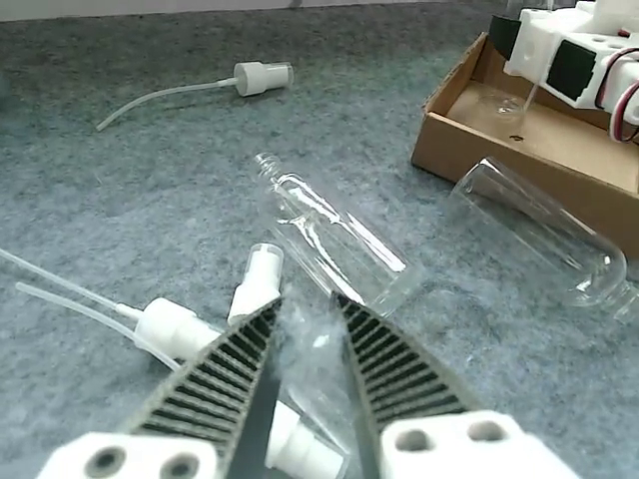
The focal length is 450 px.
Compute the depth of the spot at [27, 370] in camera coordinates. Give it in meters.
The depth is 0.189 meters.
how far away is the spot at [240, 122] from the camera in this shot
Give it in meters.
The spot at [240, 122] sits about 0.319 meters away.
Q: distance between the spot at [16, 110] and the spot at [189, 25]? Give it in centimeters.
Somewhere around 16.6 centimeters.
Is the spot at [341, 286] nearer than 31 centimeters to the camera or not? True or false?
True.
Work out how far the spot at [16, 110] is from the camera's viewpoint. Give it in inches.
The camera is 11.6 inches from the spot at [16, 110].
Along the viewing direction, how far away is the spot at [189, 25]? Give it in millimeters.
The spot at [189, 25] sits about 395 millimeters away.
